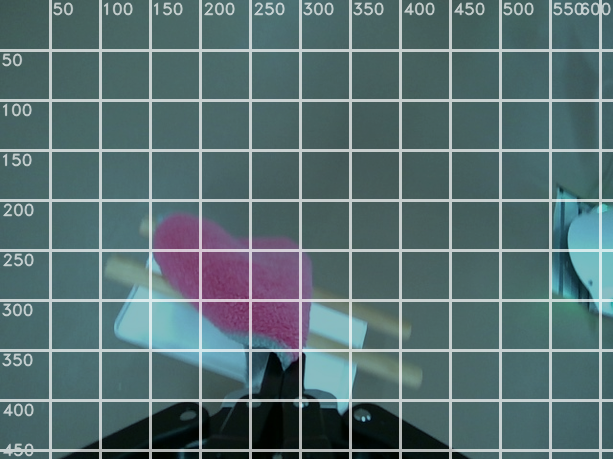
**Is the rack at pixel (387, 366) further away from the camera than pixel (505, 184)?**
No.

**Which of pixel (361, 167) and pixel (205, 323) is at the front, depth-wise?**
Pixel (205, 323).

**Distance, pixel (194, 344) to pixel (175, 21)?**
39.5 cm.

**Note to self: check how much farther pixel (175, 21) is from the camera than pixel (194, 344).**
11.2 cm.

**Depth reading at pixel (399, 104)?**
54.2 cm.

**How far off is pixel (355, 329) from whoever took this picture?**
40.5 cm.

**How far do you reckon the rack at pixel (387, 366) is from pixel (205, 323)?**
17.8 cm.

